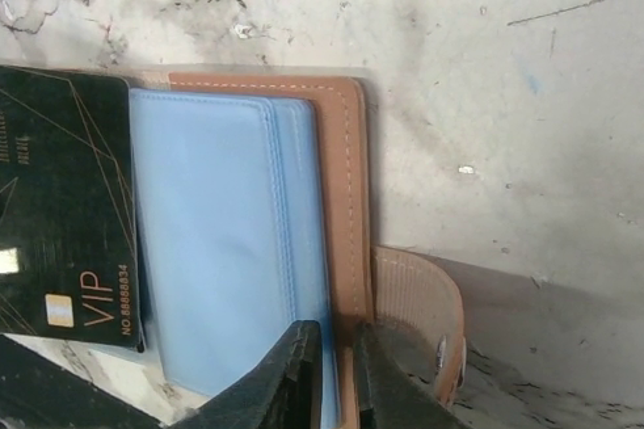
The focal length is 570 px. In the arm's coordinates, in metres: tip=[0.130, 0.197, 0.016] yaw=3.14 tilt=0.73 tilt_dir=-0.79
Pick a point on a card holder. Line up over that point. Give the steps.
Card holder: pixel (345, 181)
Where the gripper would land: (353, 323)
Error right in the image ≈ 0.003 m
Error up in the image ≈ 0.041 m
Image right, in the arm's axes = (cos(yaw), sin(yaw)) = (cos(3.14), sin(3.14)) = (-1.000, 0.002)
Image up, in the arm's axes = (-sin(yaw), cos(yaw)) = (-0.002, -1.000)
Move = error right × image right + error up × image up = 0.003 × (-1.000, 0.002) + 0.041 × (-0.002, -1.000) = (-0.003, -0.041) m
New position = tip + move = (0.130, 0.197) + (-0.003, -0.041) = (0.127, 0.156) m
Distance to move = √((-0.003)² + (-0.041)²) = 0.041 m
Lined up to begin with (within 0.02 m)? 0.041 ≥ 0.02, so no
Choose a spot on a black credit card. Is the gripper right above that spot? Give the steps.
Black credit card: pixel (53, 194)
Where the gripper would land: (353, 323)
Error right in the image ≈ -0.090 m
Error up in the image ≈ 0.030 m
Image right, in the arm's axes = (cos(yaw), sin(yaw)) = (cos(3.14), sin(3.14)) = (-1.000, 0.002)
Image up, in the arm's axes = (-sin(yaw), cos(yaw)) = (-0.002, -1.000)
Move = error right × image right + error up × image up = -0.090 × (-1.000, 0.002) + 0.030 × (-0.002, -1.000) = (0.090, -0.030) m
New position = tip + move = (0.130, 0.197) + (0.090, -0.030) = (0.220, 0.167) m
Distance to move = √(0.090² + (-0.030)²) = 0.095 m
Lined up (within 0.02 m)? 0.095 ≥ 0.02, so no
